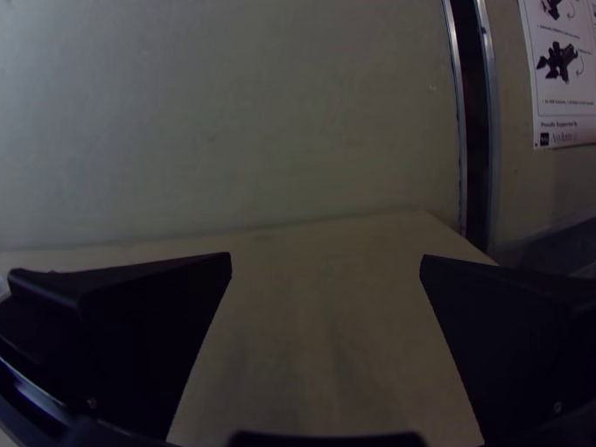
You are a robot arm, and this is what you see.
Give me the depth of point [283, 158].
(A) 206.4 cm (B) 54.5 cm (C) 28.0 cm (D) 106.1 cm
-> B
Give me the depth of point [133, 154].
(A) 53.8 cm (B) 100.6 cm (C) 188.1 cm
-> A
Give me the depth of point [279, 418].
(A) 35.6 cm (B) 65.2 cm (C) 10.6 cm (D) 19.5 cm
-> D
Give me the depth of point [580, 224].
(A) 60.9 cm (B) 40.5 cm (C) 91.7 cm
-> A
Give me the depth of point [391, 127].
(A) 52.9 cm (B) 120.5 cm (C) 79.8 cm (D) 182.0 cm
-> A
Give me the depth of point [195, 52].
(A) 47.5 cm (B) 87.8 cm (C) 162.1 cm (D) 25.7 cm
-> A
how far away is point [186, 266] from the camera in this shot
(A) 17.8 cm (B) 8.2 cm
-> B
